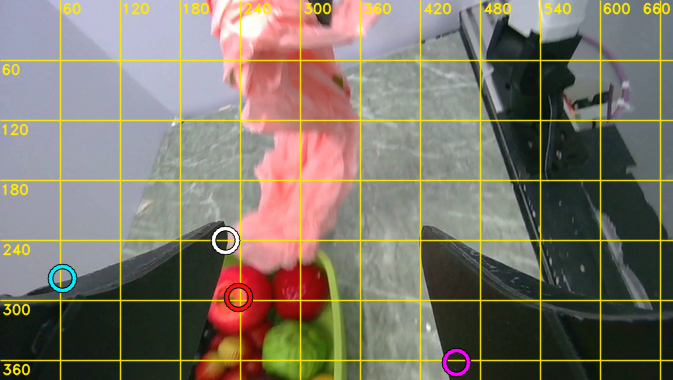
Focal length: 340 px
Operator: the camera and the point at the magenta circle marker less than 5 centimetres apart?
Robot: No.
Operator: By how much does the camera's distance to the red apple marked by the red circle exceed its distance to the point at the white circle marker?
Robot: 23.2 centimetres.
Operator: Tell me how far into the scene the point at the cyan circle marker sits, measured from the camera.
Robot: 57.6 centimetres.
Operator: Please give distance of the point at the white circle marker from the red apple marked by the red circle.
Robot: 25.9 centimetres.
